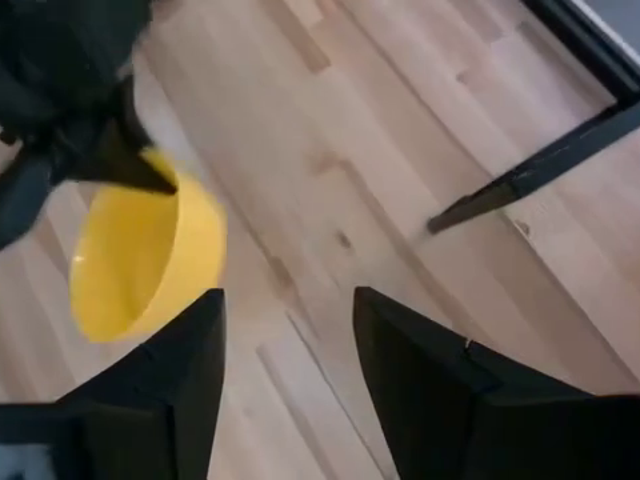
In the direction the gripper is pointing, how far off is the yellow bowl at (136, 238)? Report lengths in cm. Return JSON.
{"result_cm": 21.0}
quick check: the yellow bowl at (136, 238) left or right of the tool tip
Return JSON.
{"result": "left"}
